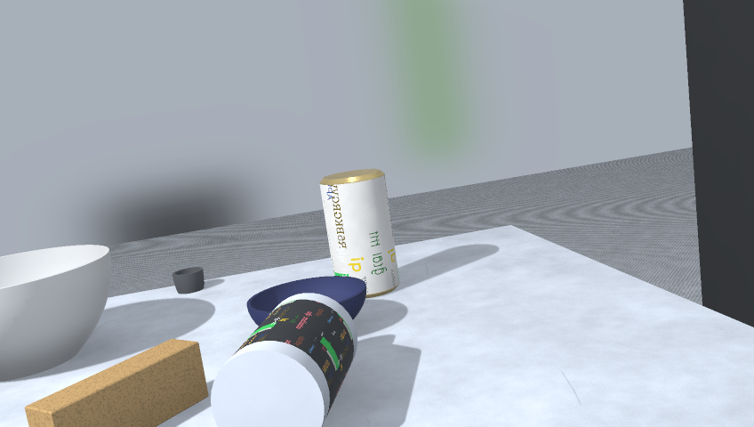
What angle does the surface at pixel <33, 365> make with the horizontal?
Around 47°.

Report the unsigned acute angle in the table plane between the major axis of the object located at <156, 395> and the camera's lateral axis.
Around 57°.

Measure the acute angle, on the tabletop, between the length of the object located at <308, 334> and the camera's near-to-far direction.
Around 10°.

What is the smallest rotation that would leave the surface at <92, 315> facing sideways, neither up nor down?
Around 28°.

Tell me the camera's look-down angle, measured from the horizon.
Around 10°.

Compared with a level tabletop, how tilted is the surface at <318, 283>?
Around 80°.

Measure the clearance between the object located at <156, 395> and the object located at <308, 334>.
Around 46 mm.

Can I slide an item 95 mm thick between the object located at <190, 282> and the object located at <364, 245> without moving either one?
Yes.

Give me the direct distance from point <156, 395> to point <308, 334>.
Around 126 mm.

